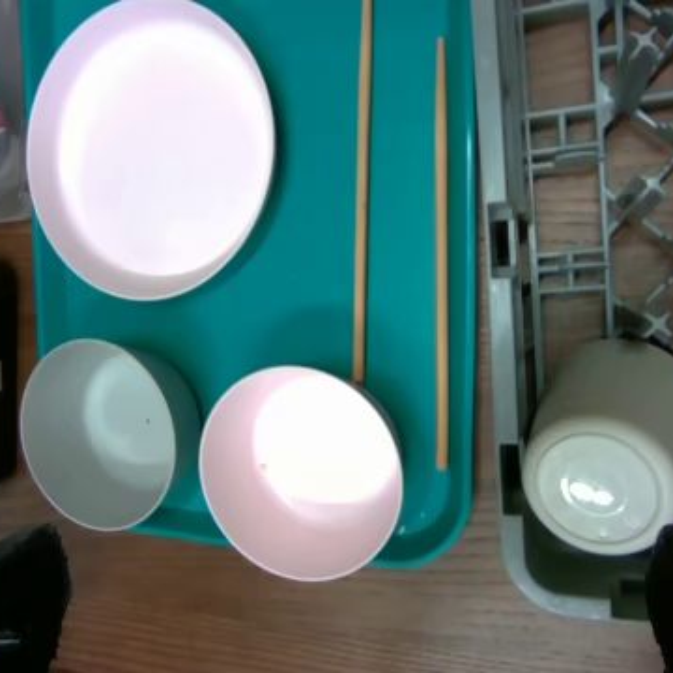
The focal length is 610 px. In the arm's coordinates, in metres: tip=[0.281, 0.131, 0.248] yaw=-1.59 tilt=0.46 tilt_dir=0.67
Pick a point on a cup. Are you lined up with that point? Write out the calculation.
Cup: pixel (615, 449)
Going straight down, the gripper lands at: (495, 360)
Error right in the picture ≈ 0.051 m
Error up in the picture ≈ -0.016 m
Picture right, in the arm's axes = (cos(yaw), sin(yaw)) = (cos(-1.59), sin(-1.59)) = (-0.019, -1.000)
Picture up, in the arm's axes = (-sin(yaw), cos(yaw)) = (1.000, -0.019)
Move = error right × picture right + error up × picture up = 0.051 × (-0.019, -1.000) + (-0.016) × (1.000, -0.019) = (-0.017, -0.051) m
Goal = tip + move = (0.281, 0.131) + (-0.017, -0.051) = (0.264, 0.080) m
Length of the move = √((-0.017)² + (-0.051)²) = 0.054 m
Lined up (within 0.02 m)? 0.054 ≥ 0.02, so no
